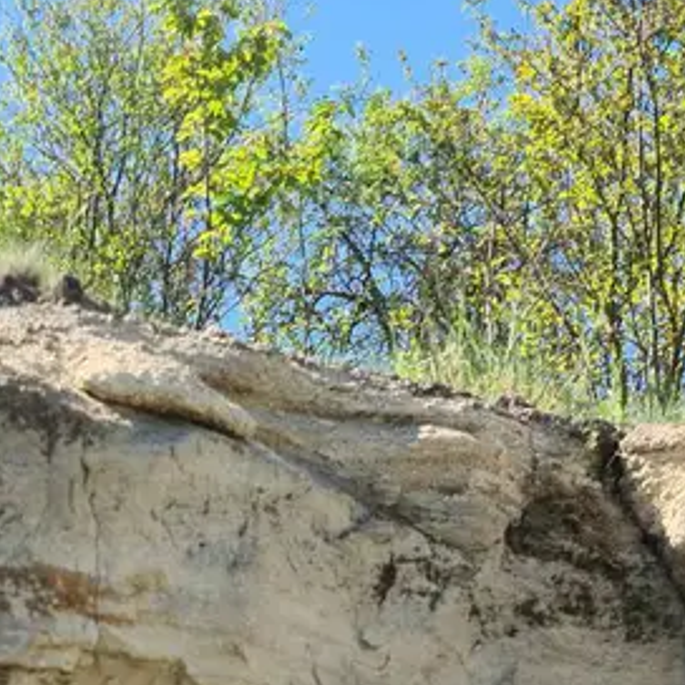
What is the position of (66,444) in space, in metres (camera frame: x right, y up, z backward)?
(-0.90, -0.33, -6.74)

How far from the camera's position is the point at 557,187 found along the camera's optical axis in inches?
637

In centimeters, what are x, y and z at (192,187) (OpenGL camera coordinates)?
(-128, 132, -1749)

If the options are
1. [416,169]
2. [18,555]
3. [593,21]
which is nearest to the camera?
[18,555]

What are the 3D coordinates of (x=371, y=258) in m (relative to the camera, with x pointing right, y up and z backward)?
(0.32, 0.93, -22.48)

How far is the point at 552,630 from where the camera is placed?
7620mm

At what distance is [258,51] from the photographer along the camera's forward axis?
16938mm

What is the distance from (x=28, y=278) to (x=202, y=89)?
28.5ft

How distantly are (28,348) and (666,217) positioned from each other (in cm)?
931

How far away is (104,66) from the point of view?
812 inches

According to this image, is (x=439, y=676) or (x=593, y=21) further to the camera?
(x=593, y=21)

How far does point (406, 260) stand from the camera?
72.1 feet

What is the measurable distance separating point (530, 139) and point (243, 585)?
10.1 metres

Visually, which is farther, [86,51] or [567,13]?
[86,51]

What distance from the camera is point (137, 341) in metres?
7.29

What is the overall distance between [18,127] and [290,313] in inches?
133

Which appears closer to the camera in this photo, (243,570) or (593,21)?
(243,570)

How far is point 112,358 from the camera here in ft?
22.9

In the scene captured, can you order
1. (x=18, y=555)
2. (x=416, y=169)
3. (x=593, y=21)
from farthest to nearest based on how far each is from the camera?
(x=416, y=169) > (x=593, y=21) > (x=18, y=555)

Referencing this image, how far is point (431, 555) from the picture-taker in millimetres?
7419

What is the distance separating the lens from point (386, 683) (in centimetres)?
718

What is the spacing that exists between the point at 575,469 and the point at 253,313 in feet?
41.1

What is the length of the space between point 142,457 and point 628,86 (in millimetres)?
9216
